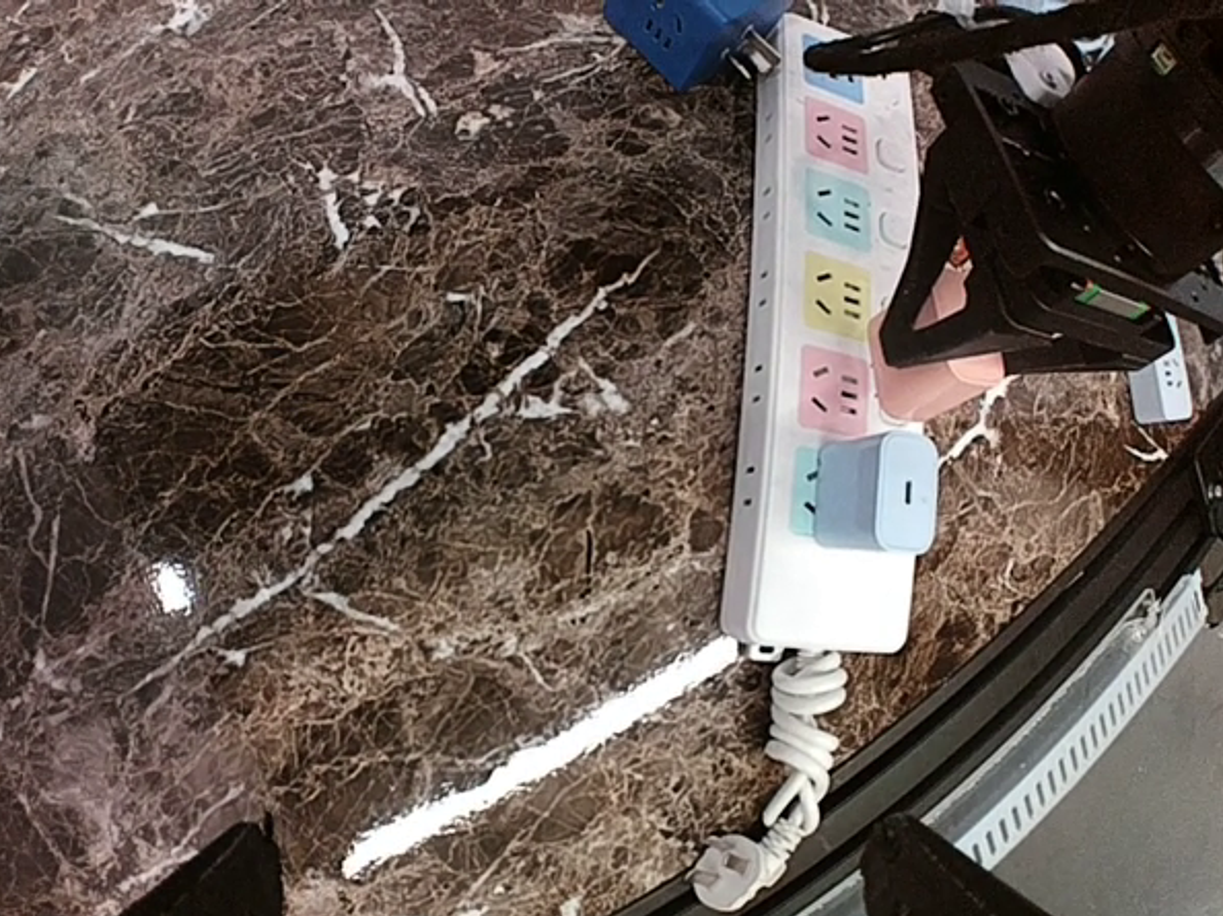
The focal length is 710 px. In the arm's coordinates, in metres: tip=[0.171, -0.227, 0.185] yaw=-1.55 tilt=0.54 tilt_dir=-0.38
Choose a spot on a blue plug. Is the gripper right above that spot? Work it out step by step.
Blue plug: at (686, 40)
Spot straight below the gripper: (474, 672)
Gap right in the picture ≈ 0.087 m
Gap up in the picture ≈ 0.265 m
Picture right, in the arm's axes = (cos(yaw), sin(yaw)) = (cos(-1.55), sin(-1.55)) = (0.021, -1.000)
Picture up, in the arm's axes = (-sin(yaw), cos(yaw)) = (1.000, 0.021)
Move = gap right · picture right + gap up · picture up = 0.087 · (0.021, -1.000) + 0.265 · (1.000, 0.021) = (0.267, -0.081) m
New position = tip + move = (0.171, -0.227) + (0.267, -0.081) = (0.438, -0.308) m
Length of the move = √(0.267² + (-0.081)²) = 0.279 m
Lined up (within 0.02 m)? 0.279 ≥ 0.02, so no
